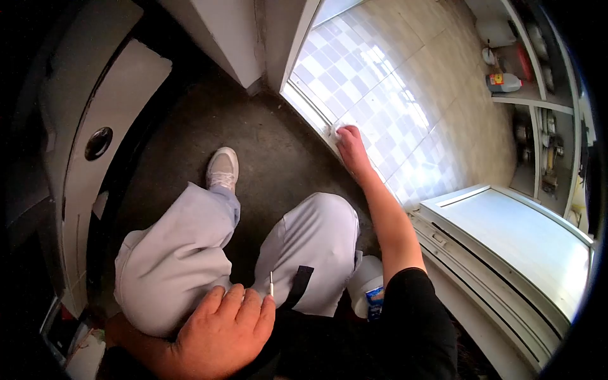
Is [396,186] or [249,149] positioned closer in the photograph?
[249,149]

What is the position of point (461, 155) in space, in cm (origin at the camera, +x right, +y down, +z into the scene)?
(82.8, -18.3, 76.1)

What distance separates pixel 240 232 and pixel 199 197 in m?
0.395

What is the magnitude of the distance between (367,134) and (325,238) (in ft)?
1.451

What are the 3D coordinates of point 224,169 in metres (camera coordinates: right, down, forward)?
(-0.230, -0.061, 0.541)

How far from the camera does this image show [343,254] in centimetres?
36.0

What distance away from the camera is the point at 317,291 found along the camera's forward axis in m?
0.339

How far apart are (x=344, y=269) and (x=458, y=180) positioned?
0.890 metres

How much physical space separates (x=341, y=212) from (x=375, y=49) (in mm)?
615

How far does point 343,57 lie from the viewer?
0.546 meters

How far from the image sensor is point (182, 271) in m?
0.180

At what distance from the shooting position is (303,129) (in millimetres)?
601

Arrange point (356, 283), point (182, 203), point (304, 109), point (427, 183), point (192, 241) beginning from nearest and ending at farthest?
1. point (192, 241)
2. point (182, 203)
3. point (304, 109)
4. point (356, 283)
5. point (427, 183)

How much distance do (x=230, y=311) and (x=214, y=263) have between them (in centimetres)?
8.2

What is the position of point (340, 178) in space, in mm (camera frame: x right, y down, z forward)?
(130, -42, 670)

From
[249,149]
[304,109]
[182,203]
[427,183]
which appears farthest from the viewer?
[427,183]

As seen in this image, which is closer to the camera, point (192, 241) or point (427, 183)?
point (192, 241)

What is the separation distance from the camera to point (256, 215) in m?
0.658

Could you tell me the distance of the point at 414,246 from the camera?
13.04 inches

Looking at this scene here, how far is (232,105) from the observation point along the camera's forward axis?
53.5 cm

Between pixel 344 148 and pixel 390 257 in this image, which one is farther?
pixel 344 148

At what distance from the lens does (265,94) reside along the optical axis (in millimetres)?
542

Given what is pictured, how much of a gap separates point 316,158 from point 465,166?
85.6cm
